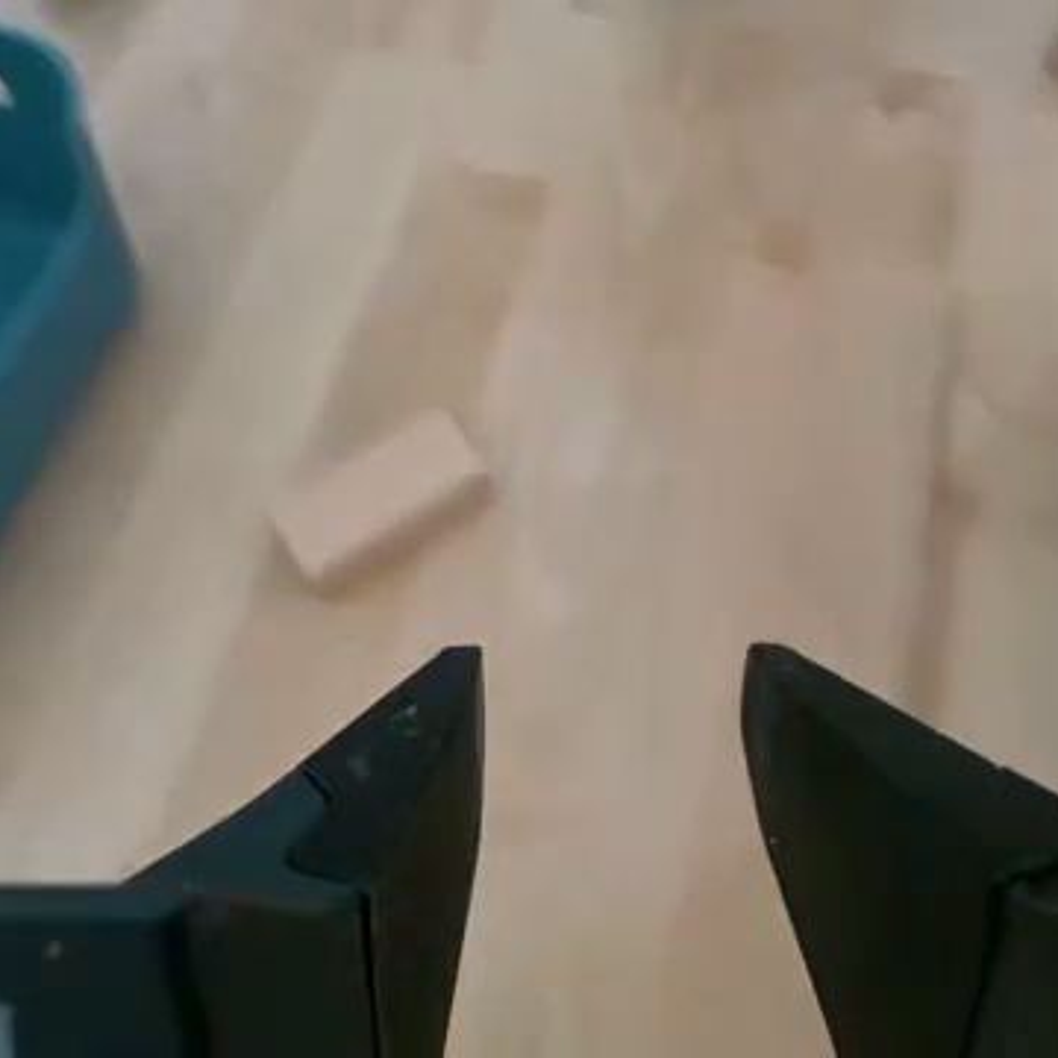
**Determine whether the tan block at (380, 492) is wider than 2 inches.**
No.

**how long is the thing, the tan block at (380, 492)**
2.4 inches.

**Guess how far the tan block at (380, 492) is from the lens.**
10.8 inches.

